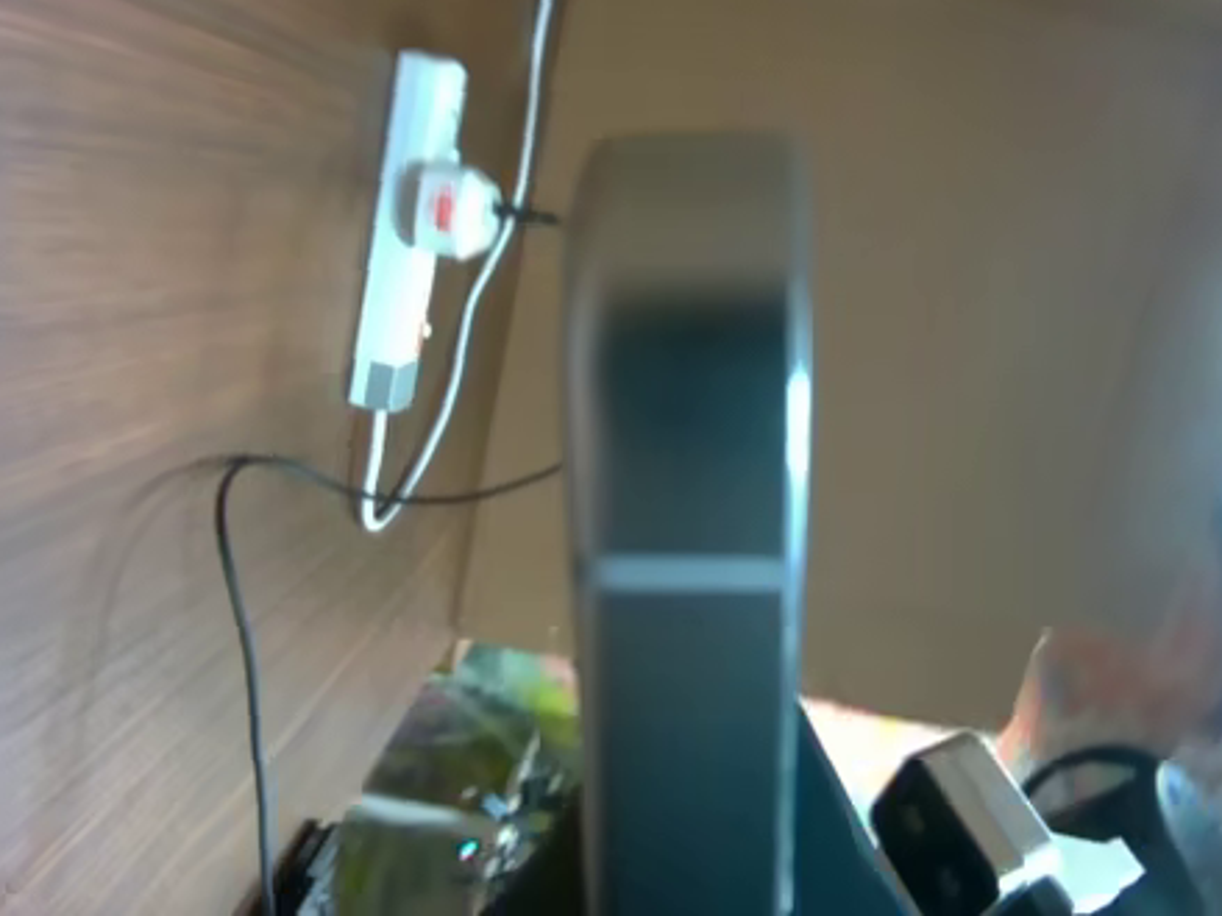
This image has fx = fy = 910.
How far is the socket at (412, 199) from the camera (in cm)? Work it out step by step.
Actual span ≈ 19.9 cm
Edges: (381, 410), (435, 55)
Span in the image = √((435 − 381)² + (410 − 55)²) = 359 px
Depth = focal length × actual span / span in the image = 910 × 19.9 / 359 = 50.4 cm
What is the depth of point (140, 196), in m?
0.294
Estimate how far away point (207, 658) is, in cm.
41.4
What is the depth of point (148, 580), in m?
0.348
